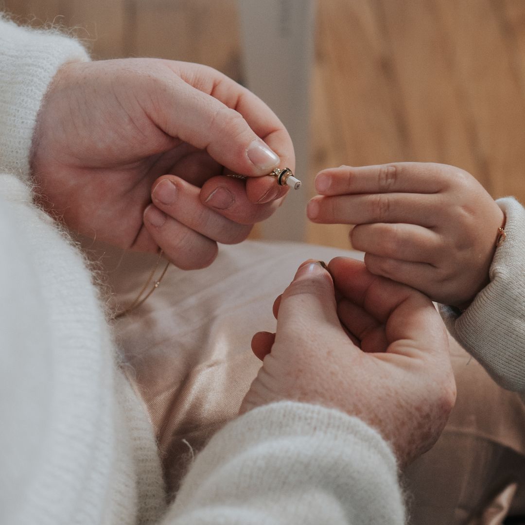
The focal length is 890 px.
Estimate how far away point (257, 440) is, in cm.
30.2
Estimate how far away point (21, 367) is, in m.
0.283
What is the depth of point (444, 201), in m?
0.367
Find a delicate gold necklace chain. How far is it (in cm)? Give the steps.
Location: (144, 288)
Edges: (116, 319), (166, 261)
Apparent size = √((166 − 116)² + (319 − 261)²) = 77 px
Physical size ≈ 3.5 cm
Distance from the camera = focal length × physical size / apparent size = 890 × 3.5 / 77 = 40.5 cm
